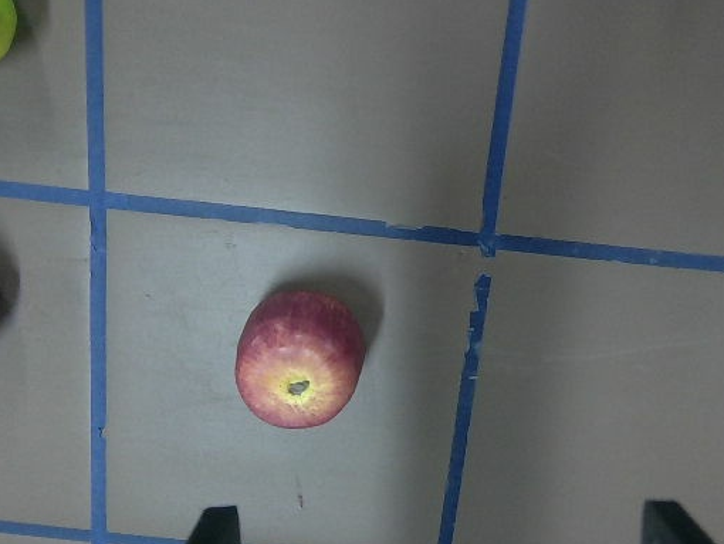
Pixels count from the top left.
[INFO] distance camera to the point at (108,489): 459 mm
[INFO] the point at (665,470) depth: 439 mm
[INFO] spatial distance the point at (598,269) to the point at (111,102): 310 mm
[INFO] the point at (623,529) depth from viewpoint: 451 mm
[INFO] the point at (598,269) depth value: 406 mm
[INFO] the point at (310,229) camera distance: 408 mm
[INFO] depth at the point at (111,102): 394 mm
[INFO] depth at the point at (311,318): 369 mm
